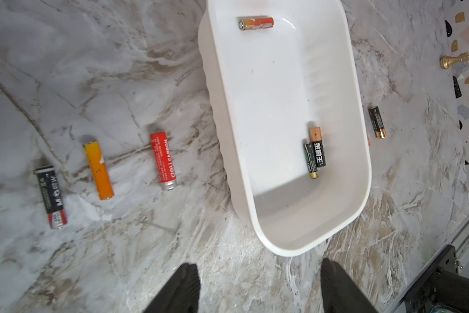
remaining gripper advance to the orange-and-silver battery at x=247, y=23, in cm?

22.6 cm

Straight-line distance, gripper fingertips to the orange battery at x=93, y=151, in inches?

6.4 in

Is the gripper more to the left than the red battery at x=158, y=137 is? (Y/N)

N

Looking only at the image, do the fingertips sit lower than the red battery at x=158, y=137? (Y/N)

Y

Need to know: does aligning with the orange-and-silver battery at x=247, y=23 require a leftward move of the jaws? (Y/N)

Y

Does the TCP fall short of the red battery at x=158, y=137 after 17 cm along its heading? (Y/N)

N

